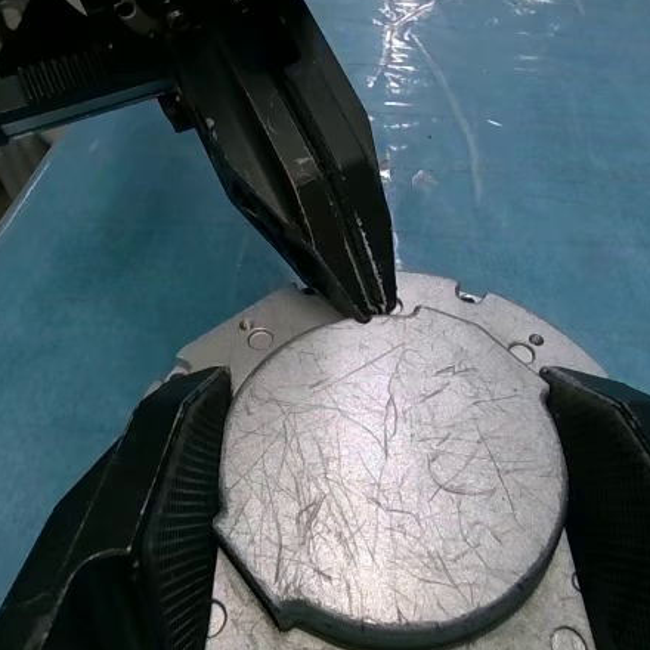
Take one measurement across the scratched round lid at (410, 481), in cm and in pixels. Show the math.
True span ≈ 5.0 cm
Opposite edges: (219, 515), (562, 454)
Apparent span = √((562 - 219)² + (515 - 454)²) = 348 px
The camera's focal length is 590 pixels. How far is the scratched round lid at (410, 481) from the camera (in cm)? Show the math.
Distance = focal length · true span / apparent span = 590 · 5.0 / 348 = 8.5 cm
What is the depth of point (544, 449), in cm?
8.6
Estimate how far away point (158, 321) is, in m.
0.184
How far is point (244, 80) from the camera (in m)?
0.111
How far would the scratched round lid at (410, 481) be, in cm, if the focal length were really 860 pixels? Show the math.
Distance = focal length · true span / apparent span = 860 · 5.0 / 348 = 12.4 cm
